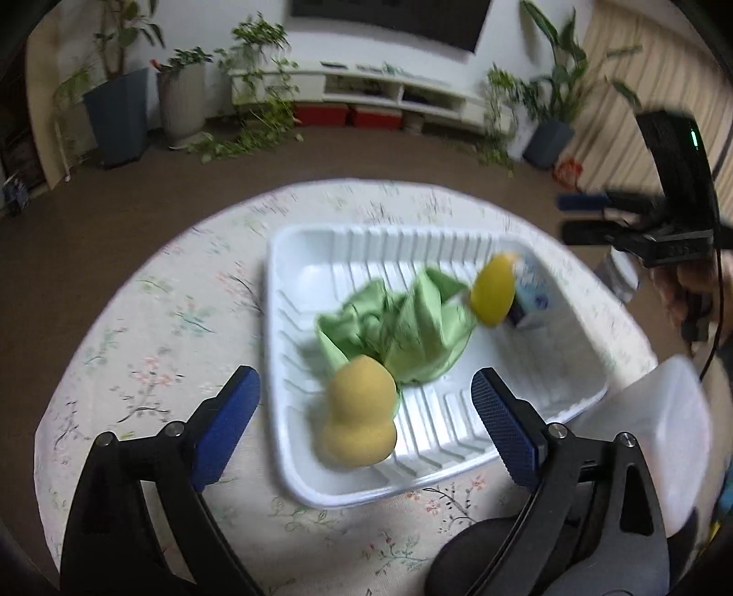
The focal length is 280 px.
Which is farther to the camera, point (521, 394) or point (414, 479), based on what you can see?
point (521, 394)

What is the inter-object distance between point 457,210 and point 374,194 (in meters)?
0.113

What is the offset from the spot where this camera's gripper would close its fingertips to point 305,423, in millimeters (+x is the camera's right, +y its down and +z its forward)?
(-35, 45, 27)

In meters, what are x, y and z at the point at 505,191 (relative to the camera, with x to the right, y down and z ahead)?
(0.885, -0.629, 1.526)

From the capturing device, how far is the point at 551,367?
0.220 m

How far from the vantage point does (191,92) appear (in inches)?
38.43

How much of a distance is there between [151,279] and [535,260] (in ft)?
1.266

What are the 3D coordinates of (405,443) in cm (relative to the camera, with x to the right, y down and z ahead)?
(2.6, 9.6, 16.1)

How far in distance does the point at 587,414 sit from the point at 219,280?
357 mm

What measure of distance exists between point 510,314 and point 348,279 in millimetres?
157

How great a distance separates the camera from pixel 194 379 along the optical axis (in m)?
0.160

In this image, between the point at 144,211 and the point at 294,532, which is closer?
the point at 294,532

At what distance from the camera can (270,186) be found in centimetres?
109.4

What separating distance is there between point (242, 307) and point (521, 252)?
0.291 metres

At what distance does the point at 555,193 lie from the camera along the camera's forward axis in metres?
1.833

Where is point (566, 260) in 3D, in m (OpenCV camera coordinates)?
(0.306, -0.049, 0.345)

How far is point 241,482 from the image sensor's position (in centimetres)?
12.8

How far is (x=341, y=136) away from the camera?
1524 mm

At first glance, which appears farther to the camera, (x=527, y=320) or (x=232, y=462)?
(x=527, y=320)

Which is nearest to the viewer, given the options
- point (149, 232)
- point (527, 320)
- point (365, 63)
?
point (527, 320)

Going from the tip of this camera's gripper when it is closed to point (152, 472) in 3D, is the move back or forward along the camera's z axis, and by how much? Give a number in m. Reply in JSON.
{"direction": "back", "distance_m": 0.085}

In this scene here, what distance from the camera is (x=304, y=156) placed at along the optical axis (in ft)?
4.253

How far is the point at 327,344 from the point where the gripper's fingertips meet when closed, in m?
0.045

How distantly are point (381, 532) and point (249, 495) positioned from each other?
0.081 meters

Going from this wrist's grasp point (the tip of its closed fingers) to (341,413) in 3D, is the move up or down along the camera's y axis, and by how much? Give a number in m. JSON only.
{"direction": "down", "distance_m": 0.025}

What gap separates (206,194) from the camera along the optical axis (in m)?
1.006

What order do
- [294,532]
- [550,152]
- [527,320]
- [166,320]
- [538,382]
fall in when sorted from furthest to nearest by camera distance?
[550,152], [527,320], [538,382], [166,320], [294,532]
